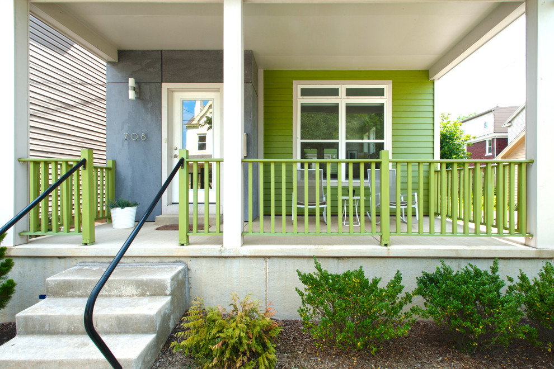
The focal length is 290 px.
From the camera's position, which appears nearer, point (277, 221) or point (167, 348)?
point (167, 348)

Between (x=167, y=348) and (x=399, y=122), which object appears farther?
(x=399, y=122)

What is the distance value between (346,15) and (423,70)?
2.31m

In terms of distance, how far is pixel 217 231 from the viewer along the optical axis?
2.70 meters

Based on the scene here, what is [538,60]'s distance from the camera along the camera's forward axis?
104 inches

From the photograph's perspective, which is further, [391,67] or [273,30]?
[391,67]

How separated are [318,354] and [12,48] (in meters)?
3.83

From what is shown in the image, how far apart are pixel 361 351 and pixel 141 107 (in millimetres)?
4137

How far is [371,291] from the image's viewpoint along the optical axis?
209 cm

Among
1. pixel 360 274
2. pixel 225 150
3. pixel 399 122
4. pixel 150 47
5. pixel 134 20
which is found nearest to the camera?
pixel 360 274

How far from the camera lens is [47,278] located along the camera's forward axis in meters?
2.56

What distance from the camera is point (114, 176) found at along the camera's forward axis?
14.1ft

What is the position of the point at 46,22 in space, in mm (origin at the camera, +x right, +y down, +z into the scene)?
(-2592, -1819, 3260)

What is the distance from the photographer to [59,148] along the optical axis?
15.8 feet

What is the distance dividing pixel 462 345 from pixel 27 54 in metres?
4.67

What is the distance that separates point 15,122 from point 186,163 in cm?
165

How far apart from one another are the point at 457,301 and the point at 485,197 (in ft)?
4.38

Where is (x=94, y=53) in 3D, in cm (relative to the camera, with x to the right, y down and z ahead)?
(-254, -182, 405)

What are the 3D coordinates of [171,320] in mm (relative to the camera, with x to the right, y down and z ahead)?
(-855, 1100, 2354)

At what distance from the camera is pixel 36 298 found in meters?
2.71

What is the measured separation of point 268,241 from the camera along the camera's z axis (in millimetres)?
2896

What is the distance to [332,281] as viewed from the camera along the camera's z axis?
2.17 meters

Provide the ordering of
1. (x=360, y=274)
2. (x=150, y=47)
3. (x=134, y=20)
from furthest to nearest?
(x=150, y=47) > (x=134, y=20) > (x=360, y=274)
